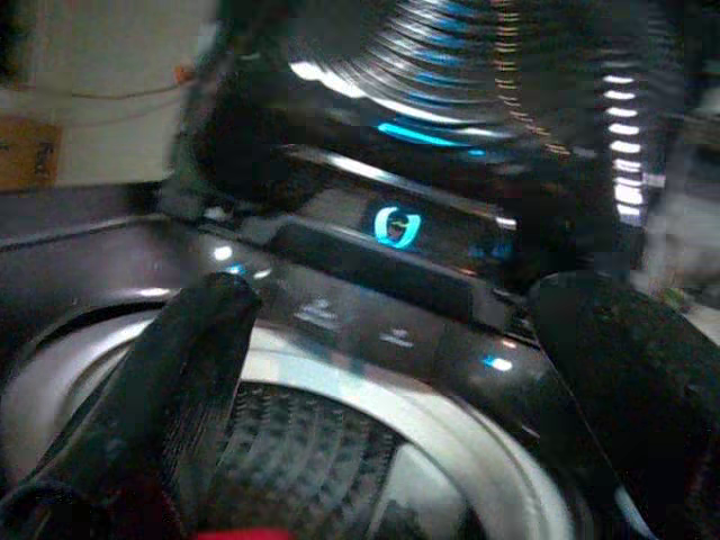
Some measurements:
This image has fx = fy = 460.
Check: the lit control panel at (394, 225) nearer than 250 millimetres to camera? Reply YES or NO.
NO
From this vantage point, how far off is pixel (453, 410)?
404 millimetres
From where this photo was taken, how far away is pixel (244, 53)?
434 millimetres
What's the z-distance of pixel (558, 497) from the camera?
360 millimetres
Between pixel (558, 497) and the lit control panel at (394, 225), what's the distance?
264 millimetres
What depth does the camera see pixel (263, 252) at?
448 millimetres
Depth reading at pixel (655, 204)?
382 millimetres
